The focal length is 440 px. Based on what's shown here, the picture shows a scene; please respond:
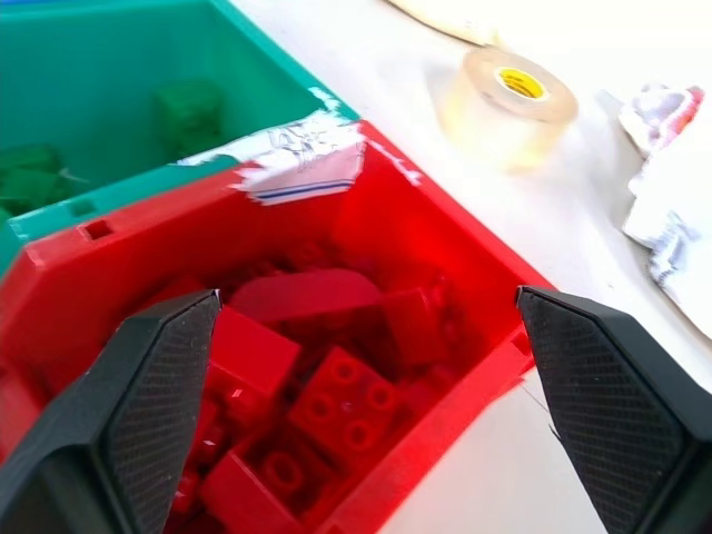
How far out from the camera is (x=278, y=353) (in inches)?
5.45

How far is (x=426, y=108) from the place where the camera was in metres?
0.37

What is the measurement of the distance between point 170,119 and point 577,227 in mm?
281

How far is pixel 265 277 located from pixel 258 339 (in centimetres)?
3.6

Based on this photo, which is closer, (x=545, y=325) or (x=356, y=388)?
(x=545, y=325)

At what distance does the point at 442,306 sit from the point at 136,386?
5.37 inches

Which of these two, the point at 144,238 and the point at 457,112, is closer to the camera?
the point at 144,238

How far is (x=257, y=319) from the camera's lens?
0.519ft

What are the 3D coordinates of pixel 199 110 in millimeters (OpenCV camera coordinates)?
(-79, -82, 230)

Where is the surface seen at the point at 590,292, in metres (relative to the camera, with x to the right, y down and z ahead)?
(0.155, 0.016, 0.282)

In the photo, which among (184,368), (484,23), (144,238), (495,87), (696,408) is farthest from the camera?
(484,23)

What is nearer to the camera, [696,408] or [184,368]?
[696,408]

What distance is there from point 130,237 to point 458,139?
0.28 meters

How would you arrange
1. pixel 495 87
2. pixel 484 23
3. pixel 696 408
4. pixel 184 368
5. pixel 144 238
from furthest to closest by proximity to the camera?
1. pixel 484 23
2. pixel 495 87
3. pixel 144 238
4. pixel 184 368
5. pixel 696 408

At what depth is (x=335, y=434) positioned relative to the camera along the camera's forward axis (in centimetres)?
14.3

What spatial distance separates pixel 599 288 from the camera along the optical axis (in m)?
0.29

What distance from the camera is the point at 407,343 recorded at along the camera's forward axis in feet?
0.58

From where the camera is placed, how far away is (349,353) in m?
0.17

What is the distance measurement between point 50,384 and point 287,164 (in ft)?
0.35

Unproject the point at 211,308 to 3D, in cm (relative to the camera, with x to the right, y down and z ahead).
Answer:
(-3.0, 0.9, 9.5)

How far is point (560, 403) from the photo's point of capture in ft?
0.28

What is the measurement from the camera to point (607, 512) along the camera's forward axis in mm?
70

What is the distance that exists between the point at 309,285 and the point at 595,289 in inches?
8.22
